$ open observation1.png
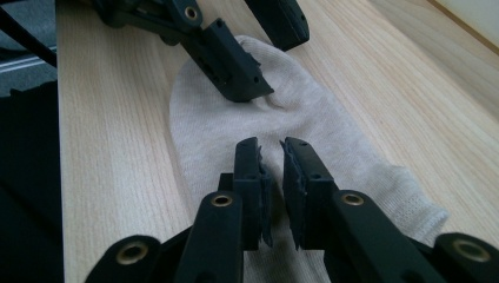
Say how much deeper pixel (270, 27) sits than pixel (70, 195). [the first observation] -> 1.3 inches
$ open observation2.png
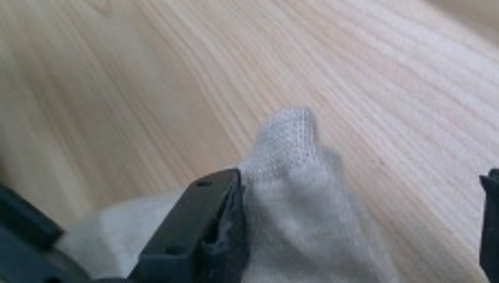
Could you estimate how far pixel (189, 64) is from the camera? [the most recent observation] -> 7.2 inches
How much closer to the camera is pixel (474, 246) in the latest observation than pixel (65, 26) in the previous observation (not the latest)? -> 2.2 inches
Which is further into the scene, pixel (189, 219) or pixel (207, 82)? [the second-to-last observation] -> pixel (207, 82)
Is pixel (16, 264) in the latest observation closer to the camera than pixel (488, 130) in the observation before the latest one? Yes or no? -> yes
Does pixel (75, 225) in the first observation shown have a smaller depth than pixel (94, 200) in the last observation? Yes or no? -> yes
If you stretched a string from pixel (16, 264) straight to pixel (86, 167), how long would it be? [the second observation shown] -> 2.8 inches
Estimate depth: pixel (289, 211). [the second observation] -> 3.4 inches
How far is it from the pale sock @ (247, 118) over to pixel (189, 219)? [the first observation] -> 1.9 inches
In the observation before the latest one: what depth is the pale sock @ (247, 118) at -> 4.2 inches
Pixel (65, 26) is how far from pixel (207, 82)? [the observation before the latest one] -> 4.7 inches
